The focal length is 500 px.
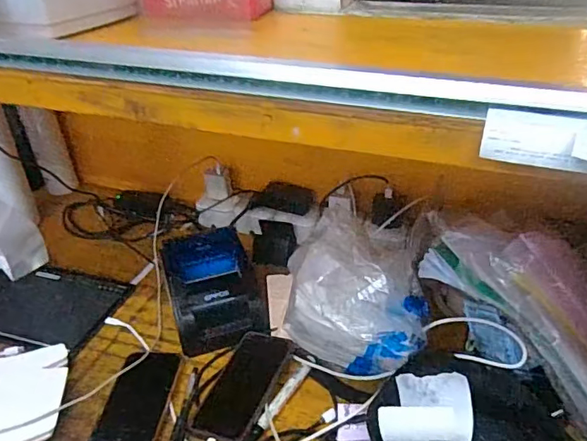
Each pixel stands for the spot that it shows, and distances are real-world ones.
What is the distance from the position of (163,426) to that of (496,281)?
43.6cm

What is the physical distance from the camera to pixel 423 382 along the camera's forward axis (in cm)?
54.8

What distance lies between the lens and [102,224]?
0.985 meters

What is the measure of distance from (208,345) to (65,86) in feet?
1.247

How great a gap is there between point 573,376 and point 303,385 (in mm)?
324

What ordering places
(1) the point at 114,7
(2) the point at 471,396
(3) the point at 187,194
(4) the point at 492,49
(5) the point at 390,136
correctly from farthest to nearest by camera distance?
(3) the point at 187,194
(1) the point at 114,7
(4) the point at 492,49
(2) the point at 471,396
(5) the point at 390,136

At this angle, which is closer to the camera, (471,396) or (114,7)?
(471,396)

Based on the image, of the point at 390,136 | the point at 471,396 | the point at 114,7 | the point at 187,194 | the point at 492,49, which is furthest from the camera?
the point at 187,194

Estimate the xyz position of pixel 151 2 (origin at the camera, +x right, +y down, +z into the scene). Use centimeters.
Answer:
(-20.3, -31.3, 72.3)

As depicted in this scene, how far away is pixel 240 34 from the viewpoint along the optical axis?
0.722m

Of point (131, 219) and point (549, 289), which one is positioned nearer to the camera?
point (549, 289)

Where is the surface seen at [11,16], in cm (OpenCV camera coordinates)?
(-34.0, -24.6, 60.9)

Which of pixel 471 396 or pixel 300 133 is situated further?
pixel 471 396

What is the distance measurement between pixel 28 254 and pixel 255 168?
1.347ft

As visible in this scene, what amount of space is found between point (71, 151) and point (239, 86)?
0.767 m

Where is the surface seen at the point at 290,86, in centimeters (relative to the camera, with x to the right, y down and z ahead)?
(-0.3, -12.5, 46.8)

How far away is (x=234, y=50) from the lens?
721 millimetres

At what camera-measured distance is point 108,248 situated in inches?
36.69

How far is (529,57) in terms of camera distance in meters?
0.601

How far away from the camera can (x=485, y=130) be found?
0.387m

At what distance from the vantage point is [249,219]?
3.120ft

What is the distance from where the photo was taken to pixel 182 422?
619mm

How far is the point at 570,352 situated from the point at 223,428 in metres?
0.413
